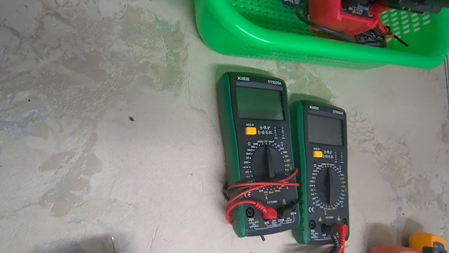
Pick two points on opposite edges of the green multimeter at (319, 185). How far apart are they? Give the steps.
Real span ≈ 16.4 cm
Endpoints: (317, 102), (321, 243)
Span in pixels = sqrt((321 - 317)^2 + (243 - 102)^2) = 141 px
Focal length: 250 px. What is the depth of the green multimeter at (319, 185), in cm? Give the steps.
Distance from the camera = focal length * real span / span in pixels = 250 * 16.4 / 141 = 29.1 cm
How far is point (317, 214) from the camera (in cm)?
29.5
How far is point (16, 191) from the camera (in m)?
0.20
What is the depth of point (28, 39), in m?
0.21
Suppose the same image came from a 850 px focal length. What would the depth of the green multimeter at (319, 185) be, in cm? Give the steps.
Distance from the camera = focal length * real span / span in pixels = 850 * 16.4 / 141 = 98.9 cm
